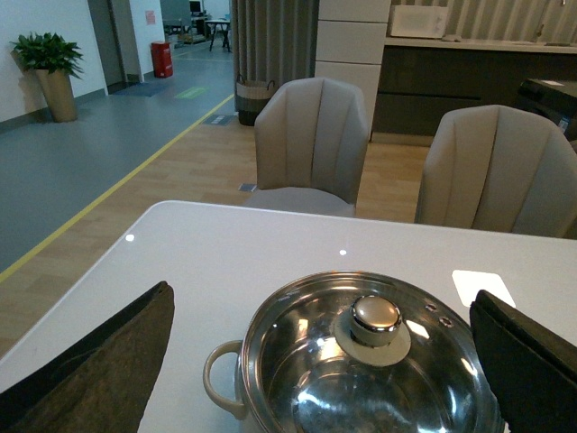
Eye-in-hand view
Along its own axes, the gripper should go toward the lid knob seen at (376, 316) by 70 mm right and 162 mm down.
In the pointing direction, the distance still to close between the jaws and the lid knob seen at (376, 316) is 156 mm.
